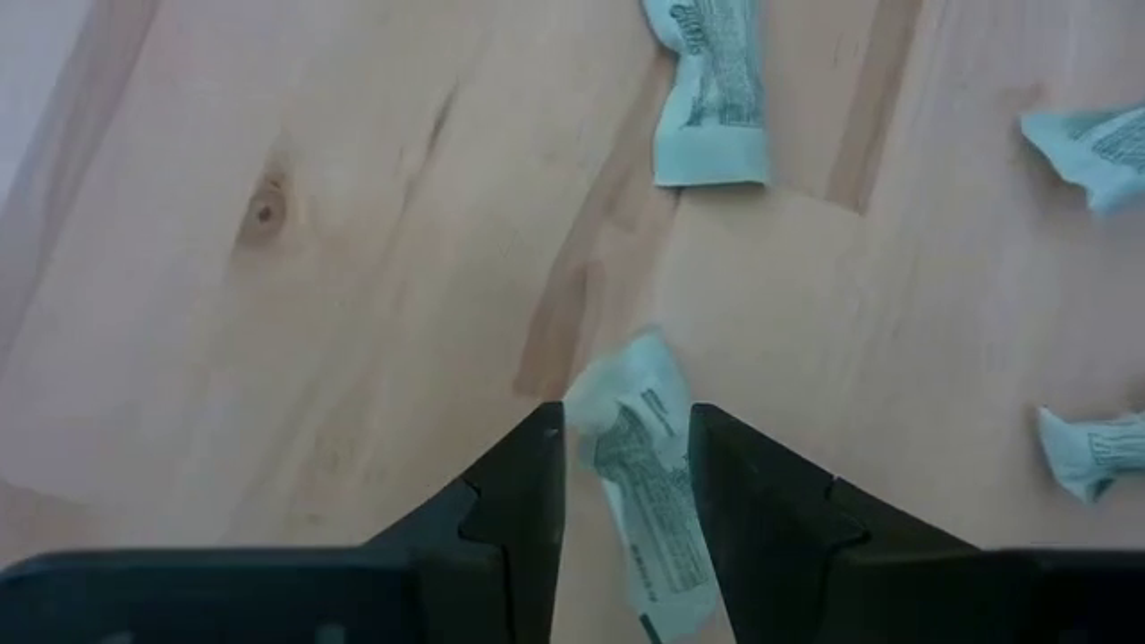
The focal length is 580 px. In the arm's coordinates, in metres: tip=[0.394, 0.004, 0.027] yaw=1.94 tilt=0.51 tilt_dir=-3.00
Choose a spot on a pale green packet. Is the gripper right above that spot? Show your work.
Pale green packet: at (639, 469)
Going straight down, the gripper lands at: (617, 426)
Offset right in the picture ≈ 0.004 m
Offset up in the picture ≈ -0.009 m
Picture right, in the arm's axes = (cos(yaw), sin(yaw)) = (cos(1.94), sin(1.94)) = (-0.361, 0.933)
Picture up, in the arm's axes = (-sin(yaw), cos(yaw)) = (-0.933, -0.361)
Move = offset right × picture right + offset up × picture up = 0.004 × (-0.361, 0.933) + (-0.009) × (-0.933, -0.361) = (0.007, 0.007) m
Goal = tip + move = (0.394, 0.004) + (0.007, 0.007) = (0.401, 0.011) m
Distance to move = √(0.007² + 0.007²) = 0.010 m
Lined up (within 0.02 m)? 0.010 < 0.02, so yes
